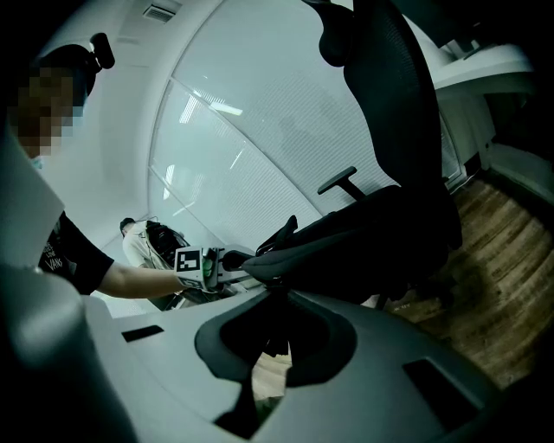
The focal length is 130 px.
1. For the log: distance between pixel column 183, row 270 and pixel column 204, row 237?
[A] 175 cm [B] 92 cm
[A] 175 cm
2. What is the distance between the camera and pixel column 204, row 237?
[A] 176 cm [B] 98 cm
[A] 176 cm
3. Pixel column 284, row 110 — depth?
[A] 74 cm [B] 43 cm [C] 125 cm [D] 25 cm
[A] 74 cm
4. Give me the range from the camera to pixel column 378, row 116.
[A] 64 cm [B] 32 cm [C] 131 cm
[B] 32 cm
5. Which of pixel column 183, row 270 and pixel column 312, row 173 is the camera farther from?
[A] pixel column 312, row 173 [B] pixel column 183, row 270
[A] pixel column 312, row 173
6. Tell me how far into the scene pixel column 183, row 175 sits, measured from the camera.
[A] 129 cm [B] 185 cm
[A] 129 cm
